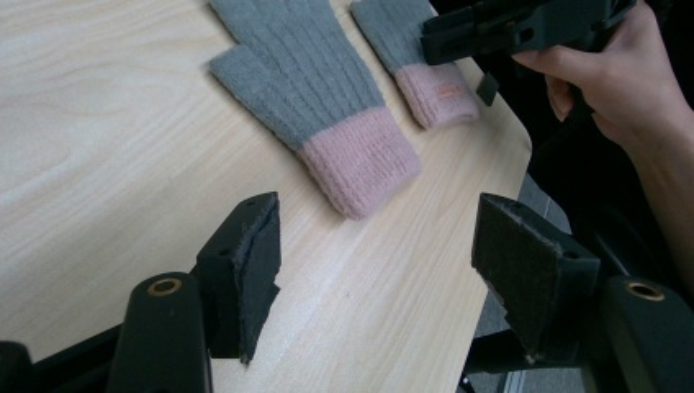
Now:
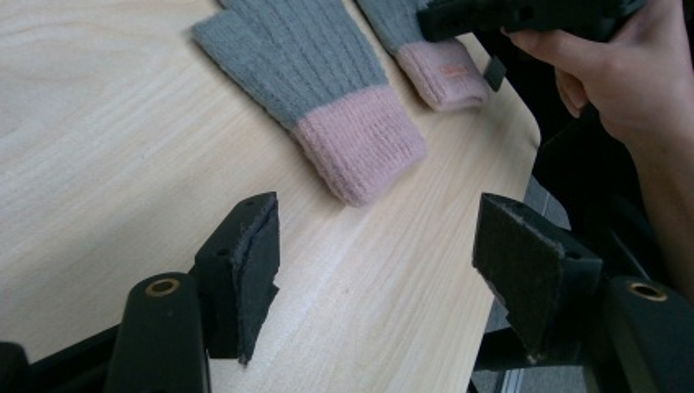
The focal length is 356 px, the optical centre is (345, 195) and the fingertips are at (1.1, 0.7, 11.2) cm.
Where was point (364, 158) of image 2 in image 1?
[362, 176]
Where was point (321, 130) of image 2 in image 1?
[324, 151]
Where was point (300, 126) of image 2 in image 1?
[305, 149]
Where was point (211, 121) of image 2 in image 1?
[227, 145]
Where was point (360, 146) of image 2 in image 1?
[359, 165]
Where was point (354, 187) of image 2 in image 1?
[353, 202]
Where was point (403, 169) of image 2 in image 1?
[398, 185]
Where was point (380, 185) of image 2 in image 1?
[377, 200]
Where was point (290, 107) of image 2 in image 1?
[296, 131]
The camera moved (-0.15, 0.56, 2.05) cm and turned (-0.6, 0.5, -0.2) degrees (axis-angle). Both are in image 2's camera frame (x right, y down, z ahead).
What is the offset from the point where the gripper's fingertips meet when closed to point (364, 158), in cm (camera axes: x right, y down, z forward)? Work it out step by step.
Match in image 1: (362, 176)
Lens distortion: small
Without the rotation = (362, 176) rotated by (0.6, -0.5, 0.2) degrees = (359, 172)
Parallax in y = 172 - 158 = 14 px
Pixels from centre = 172 - 195 = -23 px
Depth = (focal length * move down - pixels from centre * move ahead) / parallax = (356 * 0.56 - (-23) * 2.05) / 14 = (199.36 - (-47.15)) / 14 = 246.51 / 14 = 17.6 cm
Right of the camera = (x - centre x) * depth / focal length = (364 - 345) * 17.6 / 356 = 0.9 cm
Down from the camera = (y - centre y) * depth / focal length = (158 - 195) * 17.6 / 356 = -1.8 cm
Offset = (right, down, depth) - fingertips = (0.9, -1.8, 17.6) - (1.1, 0.7, 11.2) = (-0.2, -2.5, 6.4) cm
Between the fingers? no
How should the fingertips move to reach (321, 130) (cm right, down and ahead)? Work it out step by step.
Match in image 1: (324, 151)
Lens distortion: small
Without the rotation = (324, 151) rotated by (0.6, -0.5, 0.2) degrees = (321, 147)
Parallax in y = 147 - 130 = 17 px
Pixels from centre = 147 - 195 = -48 px
Depth = (focal length * move down - pixels from centre * move ahead) / parallax = (356 * 0.56 - (-48) * 2.05) / 17 = (199.36 - (-98.4)) / 17 = 297.76 / 17 = 17.5 cm
Right of the camera = (x - centre x) * depth / focal length = (321 - 345) * 17.5 / 356 = -1.2 cm
Down from the camera = (y - centre y) * depth / focal length = (130 - 195) * 17.5 / 356 = -3.2 cm
Offset = (right, down, depth) - fingertips = (-1.2, -3.2, 17.5) - (1.1, 0.7, 11.2) = (-2.3, -3.9, 6.3) cm
Between the fingers? no
